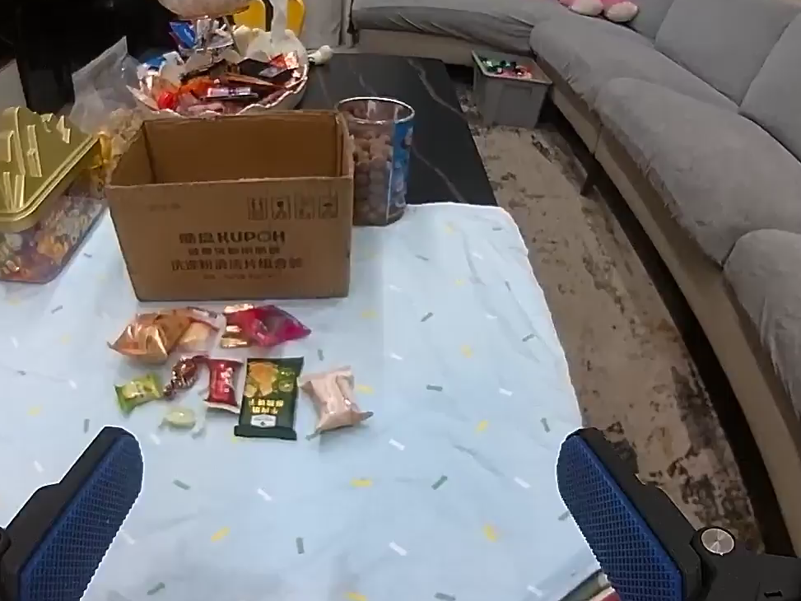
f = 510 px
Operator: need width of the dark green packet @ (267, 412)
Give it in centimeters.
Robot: About 4.6 cm
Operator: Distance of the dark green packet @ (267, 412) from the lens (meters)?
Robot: About 0.418 m
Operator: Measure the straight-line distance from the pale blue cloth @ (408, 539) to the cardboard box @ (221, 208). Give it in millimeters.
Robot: About 322 mm
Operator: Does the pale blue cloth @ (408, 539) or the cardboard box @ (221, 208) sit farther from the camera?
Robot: The cardboard box
